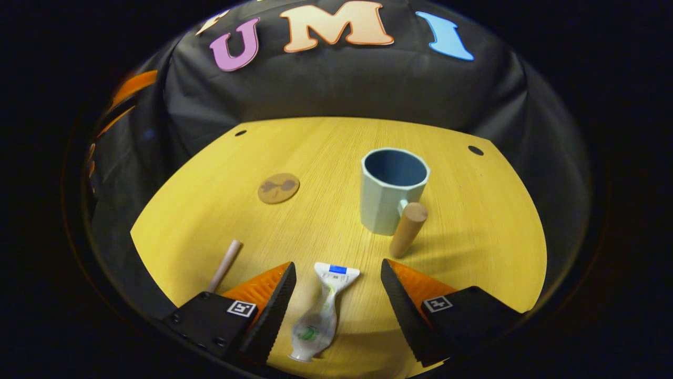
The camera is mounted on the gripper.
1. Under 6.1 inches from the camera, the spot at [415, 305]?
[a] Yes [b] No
[a]
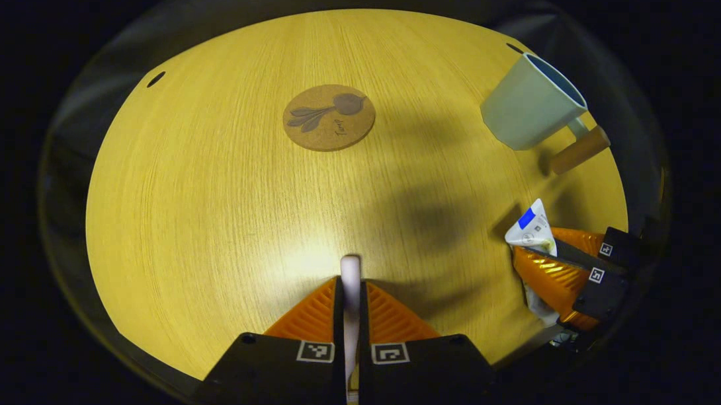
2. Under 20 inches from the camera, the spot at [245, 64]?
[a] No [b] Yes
[b]
